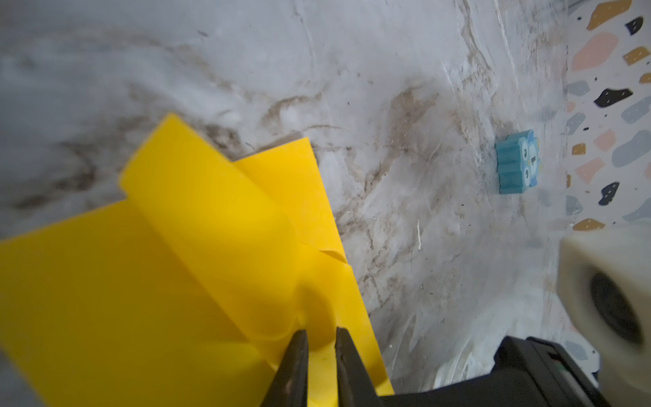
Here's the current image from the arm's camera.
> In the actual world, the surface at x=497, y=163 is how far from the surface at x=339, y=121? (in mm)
roughly 202mm
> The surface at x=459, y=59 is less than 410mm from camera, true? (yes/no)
yes
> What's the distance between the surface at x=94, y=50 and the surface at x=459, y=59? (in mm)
roughly 219mm
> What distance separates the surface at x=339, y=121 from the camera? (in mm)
roughly 109mm
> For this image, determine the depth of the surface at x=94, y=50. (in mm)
roughly 61mm
